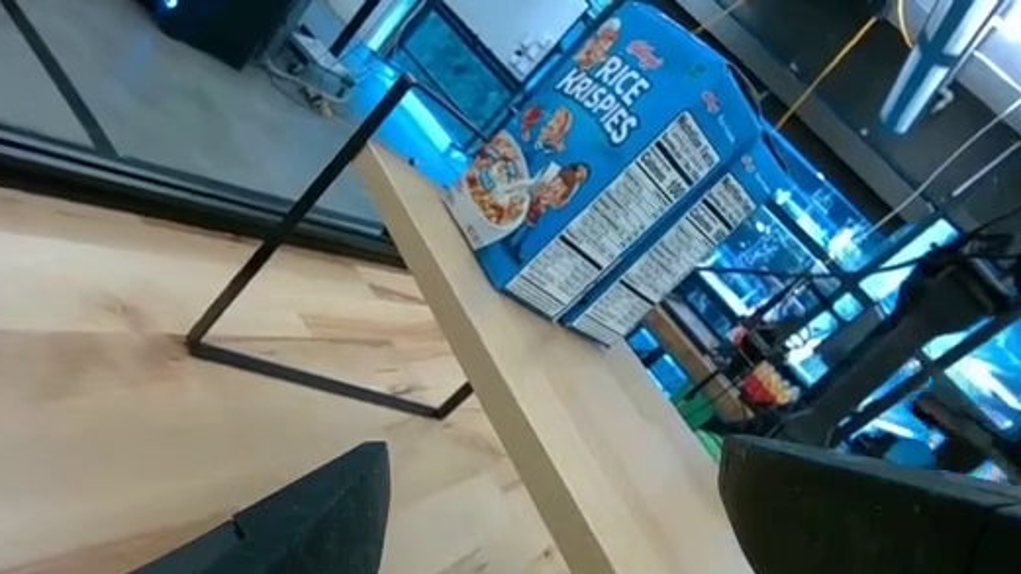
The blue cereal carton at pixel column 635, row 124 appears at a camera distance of 243 mm.
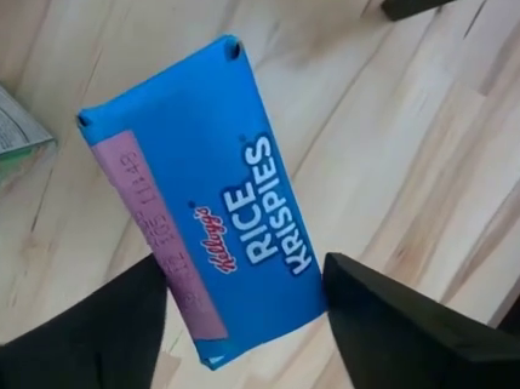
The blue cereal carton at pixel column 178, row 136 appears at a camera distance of 79 mm.
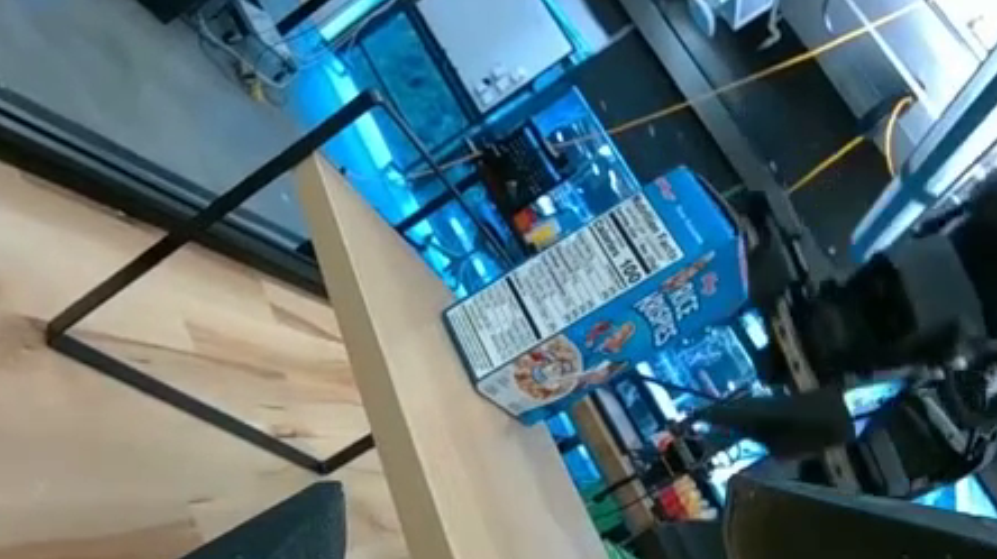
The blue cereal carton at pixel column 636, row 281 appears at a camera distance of 275 mm.
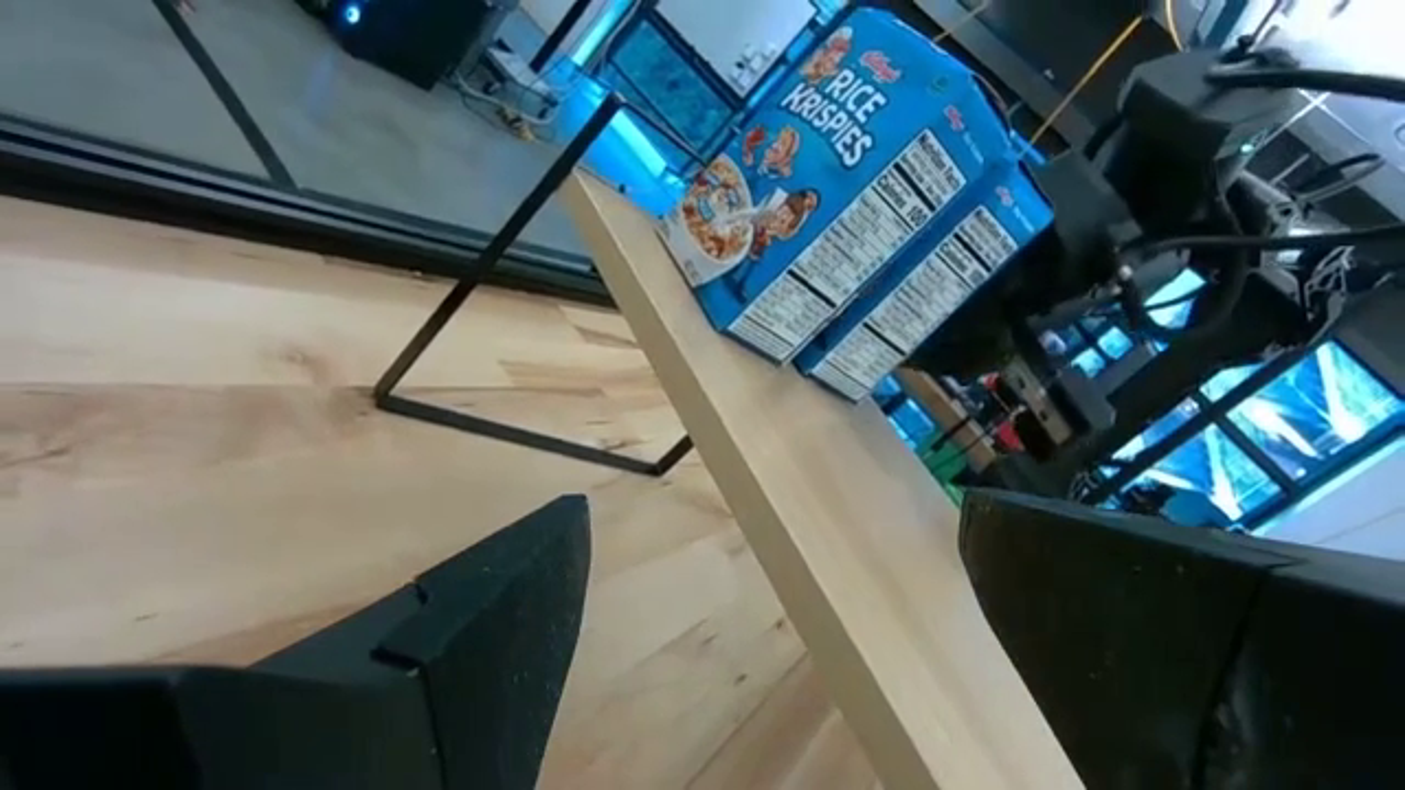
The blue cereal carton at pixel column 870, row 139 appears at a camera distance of 245 mm.
